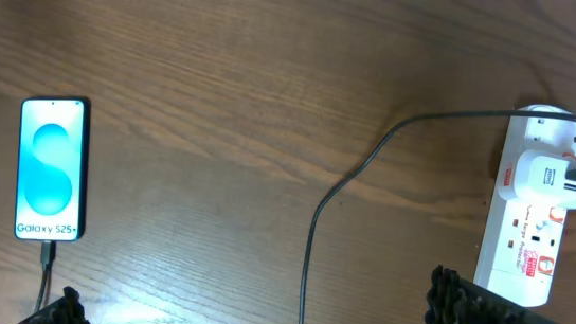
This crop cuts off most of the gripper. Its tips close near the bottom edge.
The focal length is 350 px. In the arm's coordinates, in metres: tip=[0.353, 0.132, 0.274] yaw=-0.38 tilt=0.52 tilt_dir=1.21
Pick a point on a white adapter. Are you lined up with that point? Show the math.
White adapter: at (535, 196)
Going straight down, the gripper lands at: (250, 245)
Error right in the image ≈ 0.264 m
Error up in the image ≈ 0.051 m
Image right, in the arm's axes = (cos(yaw), sin(yaw)) = (cos(-0.38), sin(-0.38)) = (0.929, -0.371)
Image up, in the arm's axes = (-sin(yaw), cos(yaw)) = (0.371, 0.929)
Move = error right * image right + error up * image up = 0.264 * (0.929, -0.371) + 0.051 * (0.371, 0.929) = (0.264, -0.051) m
Goal = tip + move = (0.353, 0.132) + (0.264, -0.051) = (0.617, 0.081) m
Length of the move = sqrt(0.264^2 + (-0.051)^2) = 0.269 m
Lined up (within 0.02 m)? 0.269 >= 0.02, so no
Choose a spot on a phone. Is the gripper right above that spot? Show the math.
Phone: at (54, 115)
Going straight down, the gripper lands at: (250, 245)
Error right in the image ≈ -0.217 m
Error up in the image ≈ 0.141 m
Image right, in the arm's axes = (cos(yaw), sin(yaw)) = (cos(-0.38), sin(-0.38)) = (0.929, -0.371)
Image up, in the arm's axes = (-sin(yaw), cos(yaw)) = (0.371, 0.929)
Move = error right * image right + error up * image up = -0.217 * (0.929, -0.371) + 0.141 * (0.371, 0.929) = (-0.149, 0.211) m
Goal = tip + move = (0.353, 0.132) + (-0.149, 0.211) = (0.204, 0.343) m
Length of the move = sqrt((-0.149)^2 + 0.211^2) = 0.258 m
Lined up (within 0.02 m)? 0.258 >= 0.02, so no
